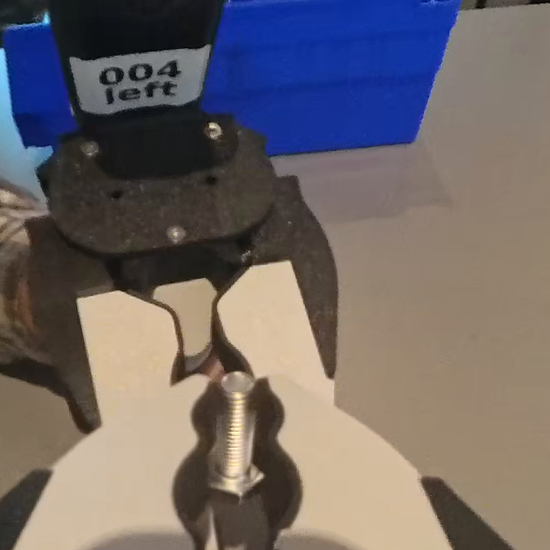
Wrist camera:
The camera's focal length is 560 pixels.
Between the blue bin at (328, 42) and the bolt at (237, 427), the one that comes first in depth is the bolt.
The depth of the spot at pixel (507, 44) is 0.59m.
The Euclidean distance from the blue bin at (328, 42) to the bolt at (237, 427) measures 0.32m.
